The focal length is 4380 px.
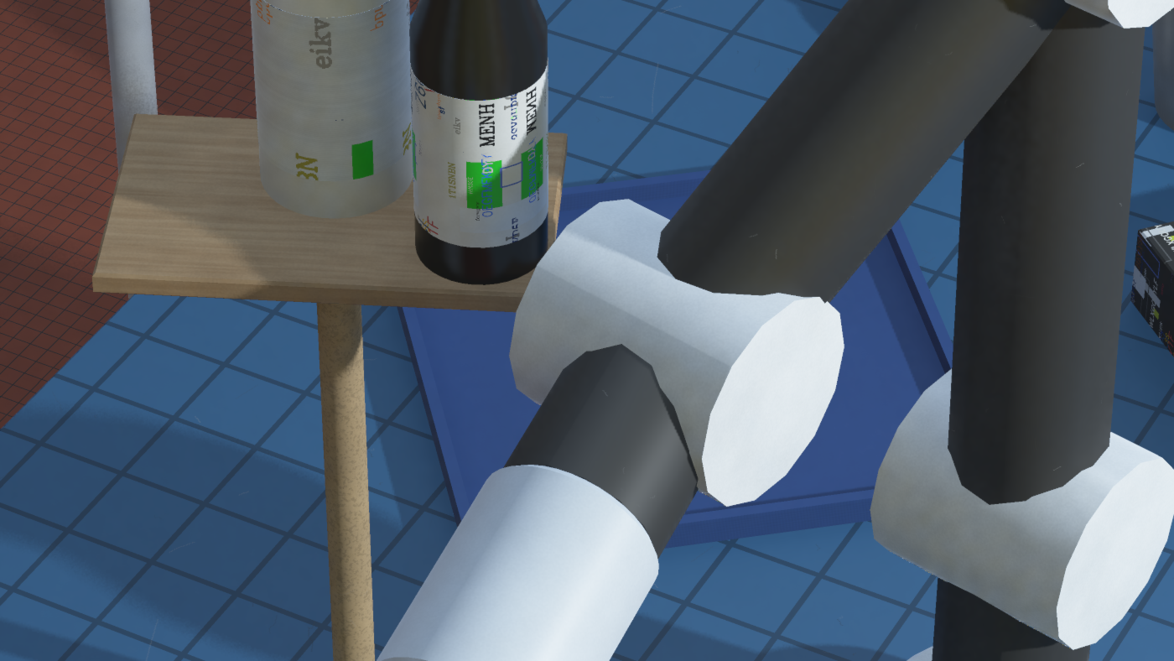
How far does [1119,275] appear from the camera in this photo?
1387mm

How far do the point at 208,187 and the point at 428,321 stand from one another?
1.106 feet

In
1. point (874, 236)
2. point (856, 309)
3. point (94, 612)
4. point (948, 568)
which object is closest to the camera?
point (874, 236)

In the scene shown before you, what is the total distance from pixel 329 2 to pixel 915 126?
0.190 m

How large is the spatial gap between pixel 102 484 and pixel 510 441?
0.517ft

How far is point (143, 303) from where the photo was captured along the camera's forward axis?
69.41 inches

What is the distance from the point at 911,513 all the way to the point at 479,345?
32.6 cm

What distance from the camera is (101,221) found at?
3.154 metres

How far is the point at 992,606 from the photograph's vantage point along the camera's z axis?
1.463 meters

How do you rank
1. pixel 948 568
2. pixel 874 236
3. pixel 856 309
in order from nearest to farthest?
pixel 874 236 → pixel 948 568 → pixel 856 309

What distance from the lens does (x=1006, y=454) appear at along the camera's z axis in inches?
55.89

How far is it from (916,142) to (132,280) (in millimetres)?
259

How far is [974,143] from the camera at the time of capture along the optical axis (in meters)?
1.355

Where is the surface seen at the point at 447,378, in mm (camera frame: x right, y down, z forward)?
(-55, 19, 1722)

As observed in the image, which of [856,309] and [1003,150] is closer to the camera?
[1003,150]

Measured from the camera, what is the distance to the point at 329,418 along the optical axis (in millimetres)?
1465

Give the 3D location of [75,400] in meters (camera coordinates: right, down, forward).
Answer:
(-0.200, 0.027, 1.715)

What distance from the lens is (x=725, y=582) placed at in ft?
5.362

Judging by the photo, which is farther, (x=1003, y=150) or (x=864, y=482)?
(x=864, y=482)

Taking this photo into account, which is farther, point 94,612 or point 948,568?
point 94,612

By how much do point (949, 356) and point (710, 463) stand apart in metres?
0.419

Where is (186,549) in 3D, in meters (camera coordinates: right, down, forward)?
(-0.151, 0.083, 1.648)

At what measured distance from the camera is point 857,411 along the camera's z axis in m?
1.707
